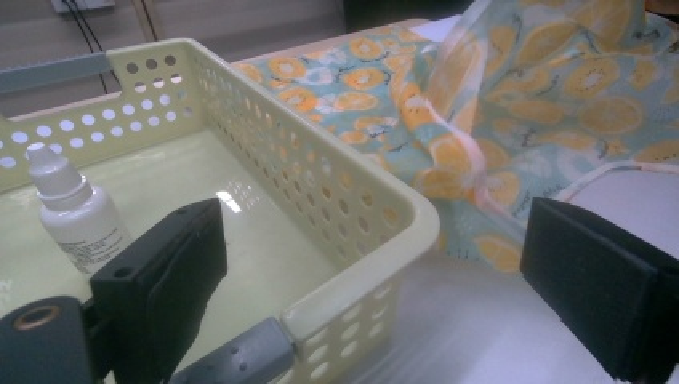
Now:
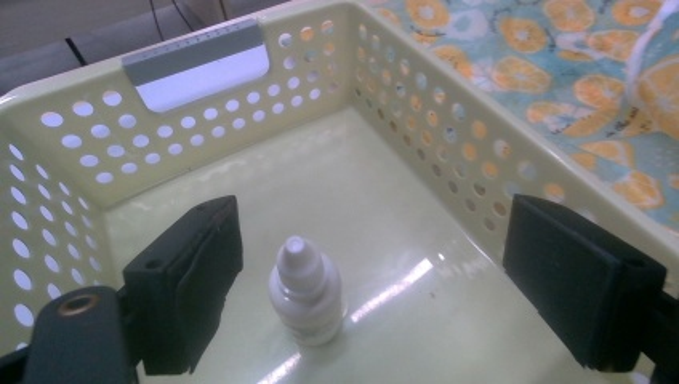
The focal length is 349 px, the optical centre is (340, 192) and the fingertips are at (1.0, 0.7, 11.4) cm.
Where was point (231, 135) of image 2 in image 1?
[91, 146]
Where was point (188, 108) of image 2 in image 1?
[42, 118]
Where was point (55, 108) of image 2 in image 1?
out of view
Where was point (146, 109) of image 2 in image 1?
[1, 116]
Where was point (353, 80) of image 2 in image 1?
[205, 107]
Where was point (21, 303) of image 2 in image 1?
out of view
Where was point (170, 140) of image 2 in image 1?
[26, 146]
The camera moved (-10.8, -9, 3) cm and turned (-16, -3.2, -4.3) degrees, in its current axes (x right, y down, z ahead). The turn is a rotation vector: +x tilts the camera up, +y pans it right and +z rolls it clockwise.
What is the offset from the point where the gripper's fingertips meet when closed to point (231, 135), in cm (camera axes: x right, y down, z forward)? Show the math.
Match in image 1: (91, 146)
Lens distortion: small
With the camera's turn undone = (91, 146) rotated by (16, 3.2, 4.3) degrees = (108, 25)
Parallax in x = 108 - 231 = -123 px
Pixels from centre = 108 - 340 = -232 px
Depth = (focal length * move right - pixels from centre * move ahead) / parallax = (349 * (-10.8) - (-232) * 3) / (-123) = (-3769.2 - (-696)) / (-123) = -3073.2 / (-123) = 25.0 cm
Right of the camera = (x - centre x) * depth / focal length = (231 - 340) * 25.0 / 349 = -7.8 cm
Down from the camera = (y - centre y) * depth / focal length = (135 - 192) * 25.0 / 349 = -4.1 cm
From the fingertips = (right, down, depth) - fingertips = (-7.8, -4.1, 25.0) - (1.0, 0.7, 11.4) = (-8.8, -4.8, 13.6) cm
Would the fingertips close on that exact spot? no
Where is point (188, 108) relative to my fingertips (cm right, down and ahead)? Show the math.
Match in image 1: (42, 118)
Lens distortion: small
With the camera's turn undone = (42, 118) rotated by (16, 3.2, 4.3) degrees = (54, -11)
Parallax in x = 54 - 188 = -134 px
Pixels from centre = 54 - 340 = -286 px
Depth = (focal length * move right - pixels from centre * move ahead) / parallax = (349 * (-10.8) - (-286) * 3) / (-134) = (-3769.2 - (-858)) / (-134) = -2911.2 / (-134) = 21.7 cm
Right of the camera = (x - centre x) * depth / focal length = (188 - 340) * 21.7 / 349 = -9.5 cm
Down from the camera = (y - centre y) * depth / focal length = (108 - 192) * 21.7 / 349 = -5.2 cm
From the fingertips = (right, down, depth) - fingertips = (-9.5, -5.2, 21.7) - (1.0, 0.7, 11.4) = (-10.5, -5.9, 10.3) cm
Would the fingertips close on that exact spot? no
